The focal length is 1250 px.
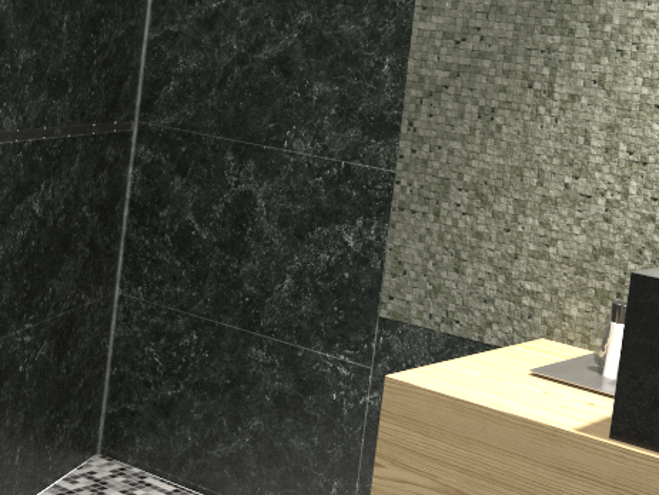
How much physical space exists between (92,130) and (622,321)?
5.79 feet

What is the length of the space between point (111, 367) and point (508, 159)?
1.64 meters

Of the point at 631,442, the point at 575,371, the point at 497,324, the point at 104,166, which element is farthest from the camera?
the point at 104,166

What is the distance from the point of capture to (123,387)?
13.7ft

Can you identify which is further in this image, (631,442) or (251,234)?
(251,234)

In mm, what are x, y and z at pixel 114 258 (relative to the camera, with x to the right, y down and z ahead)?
(-659, 29, 4136)

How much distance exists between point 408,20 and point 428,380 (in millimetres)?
1149

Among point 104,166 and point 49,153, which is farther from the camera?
point 104,166

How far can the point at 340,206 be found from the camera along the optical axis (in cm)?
358

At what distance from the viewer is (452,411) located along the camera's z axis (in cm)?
257

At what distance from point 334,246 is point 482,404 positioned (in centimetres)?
116

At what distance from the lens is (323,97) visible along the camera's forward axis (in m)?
3.60

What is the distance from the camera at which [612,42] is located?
2.98 m

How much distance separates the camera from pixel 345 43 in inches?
139

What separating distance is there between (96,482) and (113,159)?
0.98 metres

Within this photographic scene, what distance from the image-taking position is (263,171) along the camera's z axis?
3.76 metres

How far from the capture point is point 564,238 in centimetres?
310

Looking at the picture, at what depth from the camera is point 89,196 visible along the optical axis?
3871mm

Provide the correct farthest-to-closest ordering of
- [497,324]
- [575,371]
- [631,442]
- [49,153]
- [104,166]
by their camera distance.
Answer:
[104,166], [49,153], [497,324], [575,371], [631,442]

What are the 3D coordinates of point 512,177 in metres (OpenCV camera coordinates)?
(0.47, -0.18, 3.19)

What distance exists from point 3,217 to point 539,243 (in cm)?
137

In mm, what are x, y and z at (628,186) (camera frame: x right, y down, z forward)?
(723, -145, 2974)

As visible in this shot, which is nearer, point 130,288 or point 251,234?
point 251,234
